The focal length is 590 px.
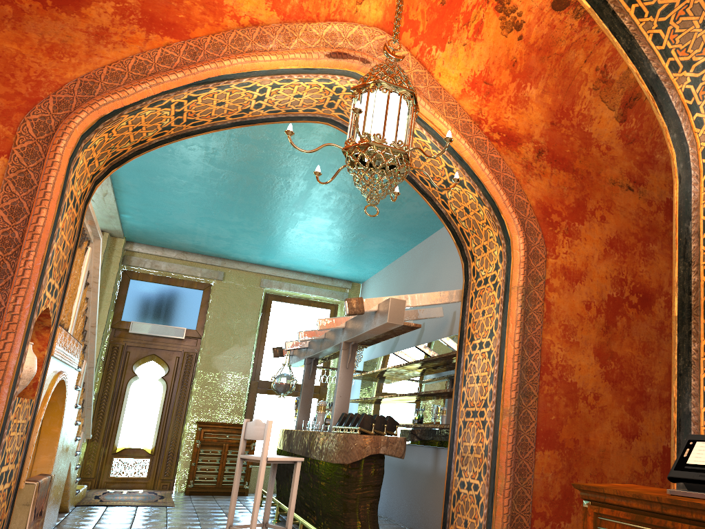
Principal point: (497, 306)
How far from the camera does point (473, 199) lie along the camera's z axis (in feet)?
19.5

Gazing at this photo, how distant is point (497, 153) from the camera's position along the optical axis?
226 inches

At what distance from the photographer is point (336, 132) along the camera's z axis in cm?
644

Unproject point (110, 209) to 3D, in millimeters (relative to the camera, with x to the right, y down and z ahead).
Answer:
(-5985, -1515, 9114)

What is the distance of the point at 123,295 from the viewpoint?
35.6ft

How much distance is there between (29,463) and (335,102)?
13.0 feet

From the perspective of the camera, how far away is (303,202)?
8.47m

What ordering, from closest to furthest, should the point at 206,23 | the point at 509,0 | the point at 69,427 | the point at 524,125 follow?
the point at 206,23 → the point at 509,0 → the point at 524,125 → the point at 69,427

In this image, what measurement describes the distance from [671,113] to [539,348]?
8.31 ft

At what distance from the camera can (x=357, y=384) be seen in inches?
466

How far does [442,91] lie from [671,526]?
429 centimetres

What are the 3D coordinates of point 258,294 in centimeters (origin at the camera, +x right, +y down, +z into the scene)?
(-477, -24, 1188)

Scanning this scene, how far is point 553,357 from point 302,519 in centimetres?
347

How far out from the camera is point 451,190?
6.10 meters

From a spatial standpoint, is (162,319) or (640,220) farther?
(162,319)

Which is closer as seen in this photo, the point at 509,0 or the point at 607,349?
the point at 509,0

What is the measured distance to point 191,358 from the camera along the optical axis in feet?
36.9

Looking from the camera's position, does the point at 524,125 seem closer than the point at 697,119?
No

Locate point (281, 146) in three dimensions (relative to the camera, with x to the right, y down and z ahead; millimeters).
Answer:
(-2508, -1864, 6827)

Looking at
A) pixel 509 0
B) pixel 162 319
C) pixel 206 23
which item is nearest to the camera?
pixel 206 23

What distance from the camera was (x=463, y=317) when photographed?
6.46m

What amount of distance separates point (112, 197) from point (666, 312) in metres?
8.02

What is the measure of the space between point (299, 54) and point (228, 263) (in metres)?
7.80
